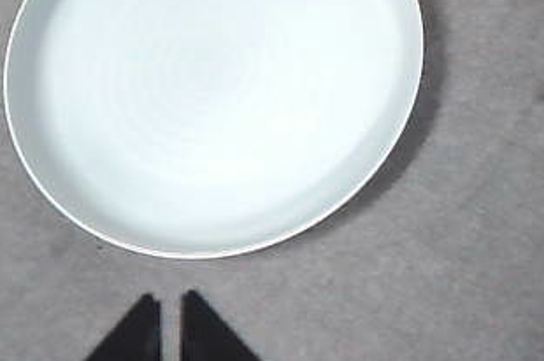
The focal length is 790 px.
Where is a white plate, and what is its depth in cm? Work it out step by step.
Pixel: (213, 62)
Opposite edges: (6, 64), (420, 64)
Apparent size = 420 − 6 = 414 px
Real size ≈ 18.4 cm
Distance from the camera = focal length × real size ÷ apparent size = 790 × 18.4 ÷ 414 = 35.1 cm
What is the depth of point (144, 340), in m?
0.104
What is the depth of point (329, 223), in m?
0.324
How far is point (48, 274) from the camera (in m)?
0.347
